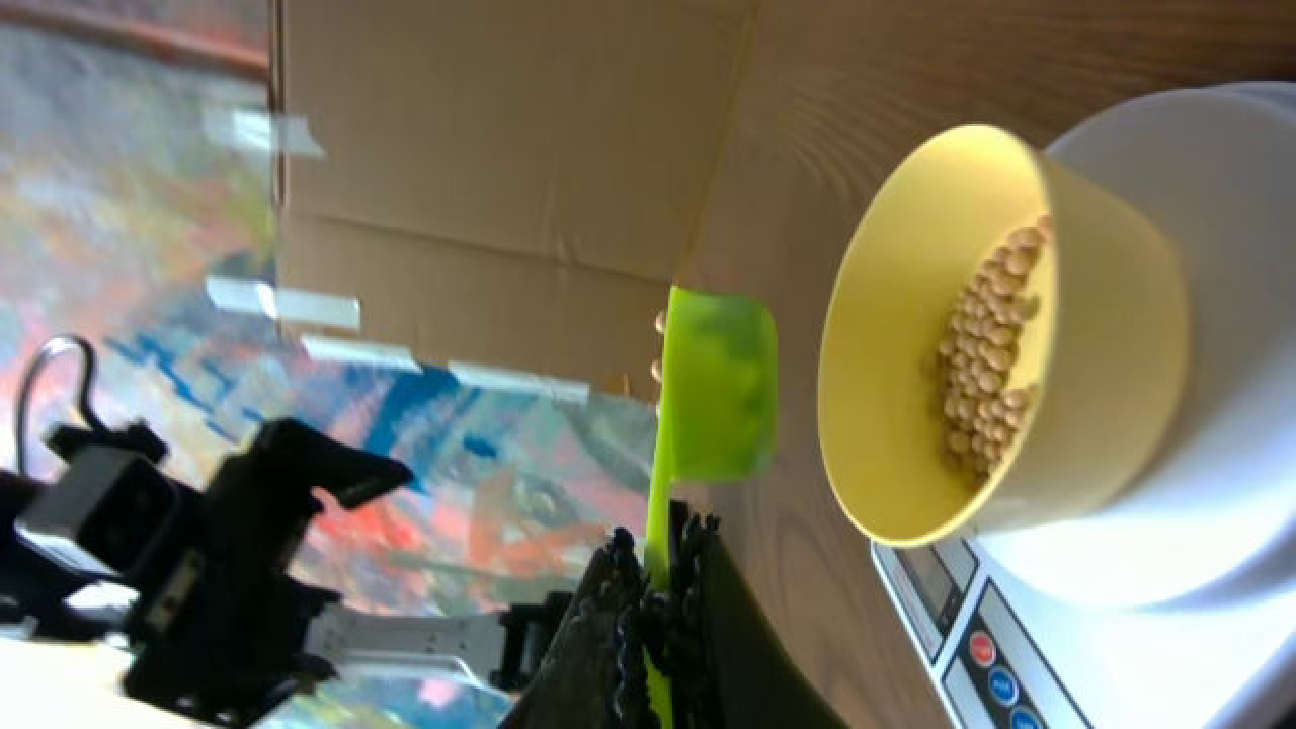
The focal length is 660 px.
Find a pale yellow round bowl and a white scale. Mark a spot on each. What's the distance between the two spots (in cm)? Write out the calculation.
Pale yellow round bowl: at (975, 185), depth ≈ 19.9 cm
White scale: at (1104, 620), depth ≈ 17.8 cm
Gap across the image ≈ 12.7 cm
Depth gap = 19.9 − 17.8 = 2.1 cm
Straight-line distance = √(gap across the image² + depth gap²) = √(12.7² + 2.1²) = 12.9 cm
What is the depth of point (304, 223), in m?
0.949
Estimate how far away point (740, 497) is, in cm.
56.4
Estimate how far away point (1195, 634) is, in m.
0.155
